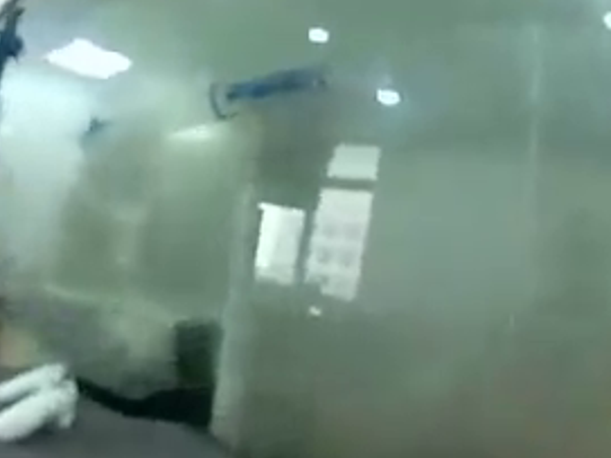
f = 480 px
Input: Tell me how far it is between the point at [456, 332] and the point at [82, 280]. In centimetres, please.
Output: 87.8cm.
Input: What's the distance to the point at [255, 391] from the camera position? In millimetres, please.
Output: 654mm.
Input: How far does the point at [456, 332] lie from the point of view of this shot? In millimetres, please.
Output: 488mm.
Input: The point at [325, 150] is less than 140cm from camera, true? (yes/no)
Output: Yes.
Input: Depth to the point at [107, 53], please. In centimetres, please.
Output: 114.2cm.
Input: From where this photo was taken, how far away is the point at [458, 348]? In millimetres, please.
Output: 483mm.
